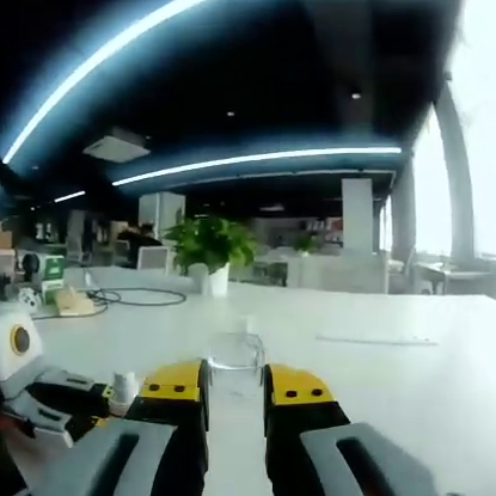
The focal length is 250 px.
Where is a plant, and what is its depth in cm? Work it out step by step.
Position in the image: (214, 240)
Opposite edges: (175, 249), (253, 239)
Size in the image = √((253 - 175)² + (249 - 239)²) = 79 px
Real size ≈ 30.5 cm
Distance = focal length · real size / size in the image = 250 · 30.5 / 79 = 96.5 cm
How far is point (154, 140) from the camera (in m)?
3.505
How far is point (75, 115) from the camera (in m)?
2.555
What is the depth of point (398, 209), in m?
4.355
